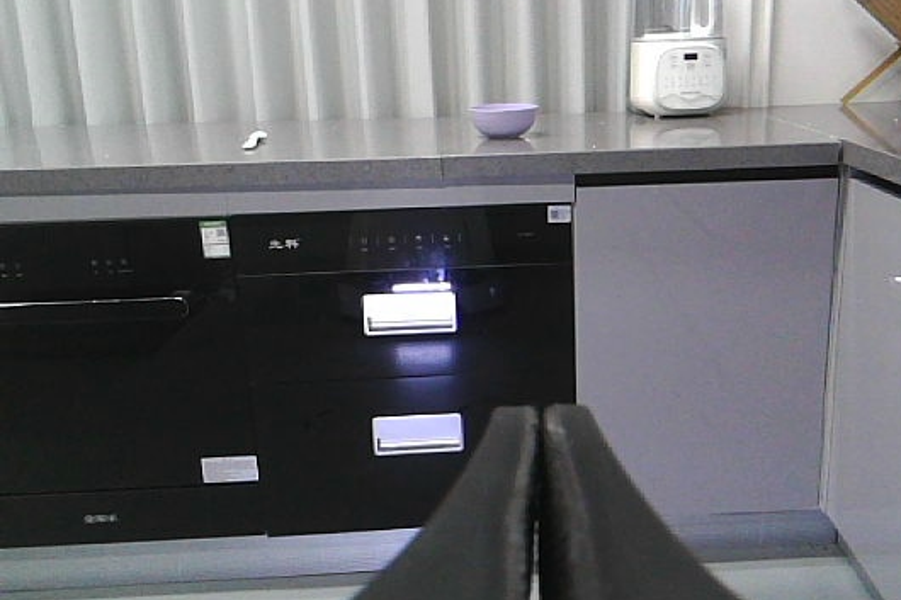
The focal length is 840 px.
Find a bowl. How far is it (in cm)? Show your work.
Pixel: (500, 121)
Endpoints: (475, 122), (535, 118)
Apparent size = √((535 − 475)² + (122 − 118)²) = 60 px
Physical size ≈ 11.0 cm
Distance = focal length × physical size ÷ apparent size = 840 × 11.0 ÷ 60 = 154.0 cm
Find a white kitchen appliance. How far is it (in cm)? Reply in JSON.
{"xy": [677, 45], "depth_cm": 179.0}
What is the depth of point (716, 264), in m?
1.485
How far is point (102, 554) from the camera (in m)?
1.593
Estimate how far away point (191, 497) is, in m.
1.562
